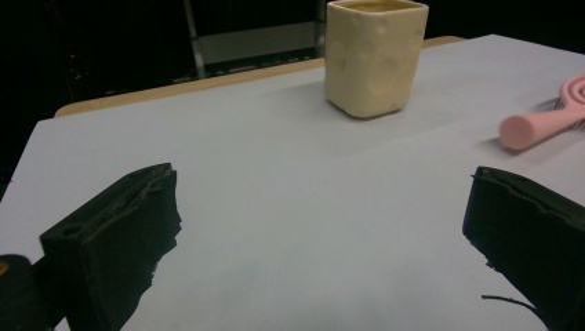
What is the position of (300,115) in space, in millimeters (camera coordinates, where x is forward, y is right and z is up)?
(353, 9, 60)

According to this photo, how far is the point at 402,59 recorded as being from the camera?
304 mm

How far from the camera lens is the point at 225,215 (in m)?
0.226

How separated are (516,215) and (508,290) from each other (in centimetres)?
13.3

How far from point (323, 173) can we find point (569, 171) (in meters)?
0.212

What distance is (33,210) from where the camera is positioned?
23.6cm

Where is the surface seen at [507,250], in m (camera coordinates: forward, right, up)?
(0.080, 0.057, -0.023)

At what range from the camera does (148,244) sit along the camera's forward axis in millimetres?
74

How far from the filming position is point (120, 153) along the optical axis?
0.296 m

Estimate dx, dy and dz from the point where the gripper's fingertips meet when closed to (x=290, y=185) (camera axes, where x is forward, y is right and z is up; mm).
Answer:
(138, -11, -9)

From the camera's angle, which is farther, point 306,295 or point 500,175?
point 306,295

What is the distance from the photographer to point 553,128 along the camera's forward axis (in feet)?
0.936

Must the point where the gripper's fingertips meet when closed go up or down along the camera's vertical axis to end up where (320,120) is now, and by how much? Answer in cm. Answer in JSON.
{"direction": "up", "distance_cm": 5.9}

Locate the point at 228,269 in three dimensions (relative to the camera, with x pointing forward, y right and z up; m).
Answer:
(0.189, -0.041, -0.065)

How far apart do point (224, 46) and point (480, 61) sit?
4.837 feet

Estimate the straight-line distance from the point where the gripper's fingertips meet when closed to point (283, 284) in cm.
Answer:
9.3

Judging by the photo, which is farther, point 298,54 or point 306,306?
point 298,54

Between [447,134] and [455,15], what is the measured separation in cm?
117.0

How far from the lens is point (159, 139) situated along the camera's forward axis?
315 mm

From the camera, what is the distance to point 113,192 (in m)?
0.071

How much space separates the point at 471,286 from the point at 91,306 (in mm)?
191

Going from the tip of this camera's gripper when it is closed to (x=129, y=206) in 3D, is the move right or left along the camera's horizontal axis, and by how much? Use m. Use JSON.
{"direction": "left", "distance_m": 0.047}

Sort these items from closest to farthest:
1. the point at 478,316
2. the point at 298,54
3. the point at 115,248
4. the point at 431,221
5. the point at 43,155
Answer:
the point at 115,248 < the point at 478,316 < the point at 431,221 < the point at 43,155 < the point at 298,54

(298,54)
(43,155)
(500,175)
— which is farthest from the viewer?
(298,54)

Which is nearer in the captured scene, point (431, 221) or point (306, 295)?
point (306, 295)

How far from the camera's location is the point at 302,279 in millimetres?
182

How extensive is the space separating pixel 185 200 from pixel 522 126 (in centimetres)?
30.4
